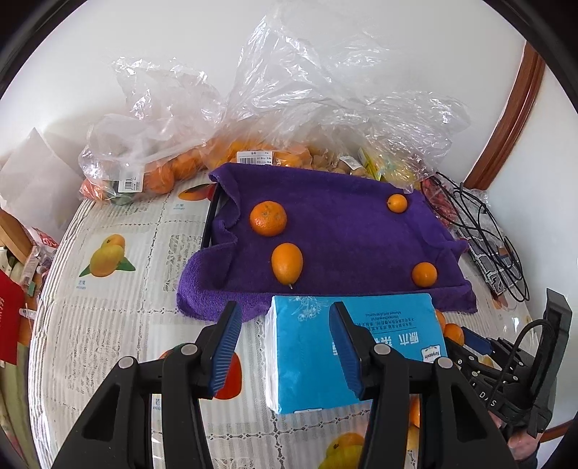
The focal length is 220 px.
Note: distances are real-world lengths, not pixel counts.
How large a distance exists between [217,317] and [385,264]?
0.691ft

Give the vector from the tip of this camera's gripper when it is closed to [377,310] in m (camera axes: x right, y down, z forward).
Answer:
(0.073, 0.013, 0.029)

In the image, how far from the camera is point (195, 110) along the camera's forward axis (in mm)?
182

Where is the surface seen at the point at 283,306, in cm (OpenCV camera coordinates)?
(-0.1, 4.0, 15.4)

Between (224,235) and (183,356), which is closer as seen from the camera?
(183,356)

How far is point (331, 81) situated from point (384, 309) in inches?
7.39

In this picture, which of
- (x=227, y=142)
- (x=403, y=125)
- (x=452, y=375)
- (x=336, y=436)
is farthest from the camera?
(x=227, y=142)

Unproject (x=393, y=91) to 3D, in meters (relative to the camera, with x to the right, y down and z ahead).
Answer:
(0.134, -0.197, 0.197)

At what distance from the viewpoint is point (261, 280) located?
226mm

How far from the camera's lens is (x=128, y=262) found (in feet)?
0.701

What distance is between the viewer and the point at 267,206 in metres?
0.248

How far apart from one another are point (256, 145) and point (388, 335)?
291 millimetres

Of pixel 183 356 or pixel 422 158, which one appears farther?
pixel 422 158

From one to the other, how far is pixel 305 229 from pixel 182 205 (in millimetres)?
171

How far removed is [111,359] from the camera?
14.6cm

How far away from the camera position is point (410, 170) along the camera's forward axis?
25.7cm

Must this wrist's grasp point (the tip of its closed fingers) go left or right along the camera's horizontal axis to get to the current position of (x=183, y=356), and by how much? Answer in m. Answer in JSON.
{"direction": "left", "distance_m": 0.037}

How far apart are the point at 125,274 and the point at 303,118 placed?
294 mm

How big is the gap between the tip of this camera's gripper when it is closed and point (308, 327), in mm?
28

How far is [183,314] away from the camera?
0.192 m

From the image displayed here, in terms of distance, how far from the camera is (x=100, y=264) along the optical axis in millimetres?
203

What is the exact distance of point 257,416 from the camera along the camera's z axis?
0.147 m

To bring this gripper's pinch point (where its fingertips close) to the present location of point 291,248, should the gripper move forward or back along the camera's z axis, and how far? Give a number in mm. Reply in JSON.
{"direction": "forward", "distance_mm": 91}

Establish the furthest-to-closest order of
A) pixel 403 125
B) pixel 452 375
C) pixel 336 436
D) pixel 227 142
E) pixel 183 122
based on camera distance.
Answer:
pixel 227 142 → pixel 403 125 → pixel 183 122 → pixel 336 436 → pixel 452 375

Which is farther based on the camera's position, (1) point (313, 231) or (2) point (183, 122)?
(1) point (313, 231)

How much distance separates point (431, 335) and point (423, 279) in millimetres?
103

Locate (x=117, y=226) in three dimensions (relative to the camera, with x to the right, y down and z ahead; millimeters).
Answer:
(-231, -33, 241)
